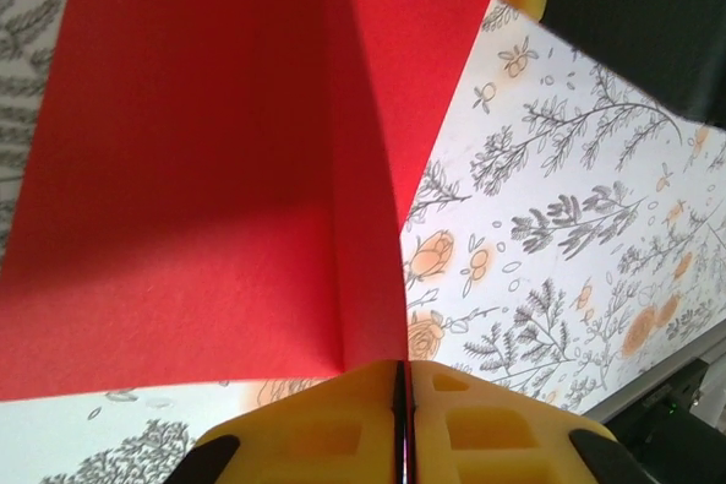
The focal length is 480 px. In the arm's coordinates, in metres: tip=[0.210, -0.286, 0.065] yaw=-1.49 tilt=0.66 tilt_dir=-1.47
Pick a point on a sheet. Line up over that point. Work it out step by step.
Sheet: pixel (220, 156)
Where the gripper would land: (288, 270)
Offset right in the image ≈ -0.012 m
Offset up in the image ≈ 0.036 m
Image right, in the arm's axes = (cos(yaw), sin(yaw)) = (cos(-1.49), sin(-1.49)) = (0.081, -0.997)
Image up, in the arm's axes = (-sin(yaw), cos(yaw)) = (0.997, 0.081)
Move = offset right * image right + offset up * image up = -0.012 * (0.081, -0.997) + 0.036 * (0.997, 0.081) = (0.035, 0.015) m
New position = tip + move = (0.210, -0.286) + (0.035, 0.015) = (0.245, -0.271) m
Distance to move = sqrt(0.035^2 + 0.015^2) = 0.038 m
Already lined up (within 0.02 m)? 0.038 >= 0.02, so no
